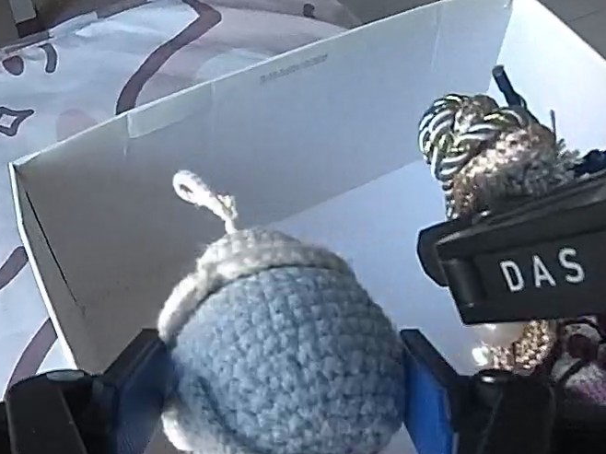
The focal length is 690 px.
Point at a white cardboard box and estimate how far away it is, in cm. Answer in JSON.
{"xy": [306, 134], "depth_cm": 33.1}
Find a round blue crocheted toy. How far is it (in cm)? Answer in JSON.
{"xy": [290, 367], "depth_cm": 11.8}
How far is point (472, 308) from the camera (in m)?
0.126
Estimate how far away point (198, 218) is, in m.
0.332
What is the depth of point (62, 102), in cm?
43.1
